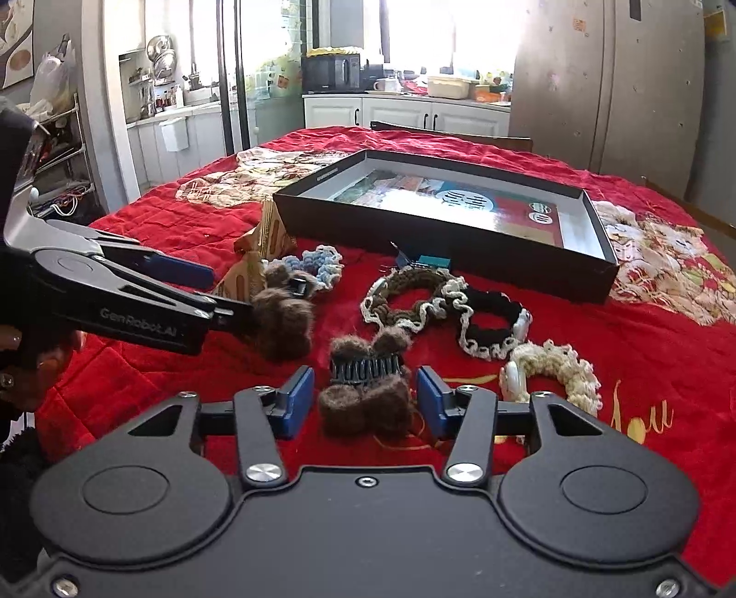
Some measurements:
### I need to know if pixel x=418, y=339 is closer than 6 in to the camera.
nope

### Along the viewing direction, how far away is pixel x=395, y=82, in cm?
approximately 185.1 cm

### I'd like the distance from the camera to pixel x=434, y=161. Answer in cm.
approximately 44.8 cm

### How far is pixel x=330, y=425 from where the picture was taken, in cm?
approximately 14.0 cm

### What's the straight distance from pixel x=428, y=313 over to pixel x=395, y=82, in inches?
approximately 82.5 in

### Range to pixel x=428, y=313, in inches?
approximately 8.5 in

